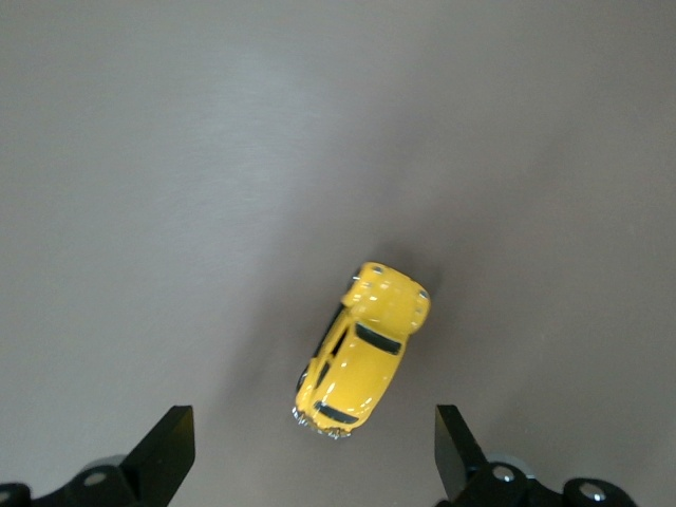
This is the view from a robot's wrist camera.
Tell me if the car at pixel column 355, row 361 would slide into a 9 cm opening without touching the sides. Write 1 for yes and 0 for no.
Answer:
1
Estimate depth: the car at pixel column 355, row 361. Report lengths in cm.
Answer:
Roughly 22.6 cm.
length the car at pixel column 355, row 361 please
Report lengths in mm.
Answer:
Approximately 110 mm.
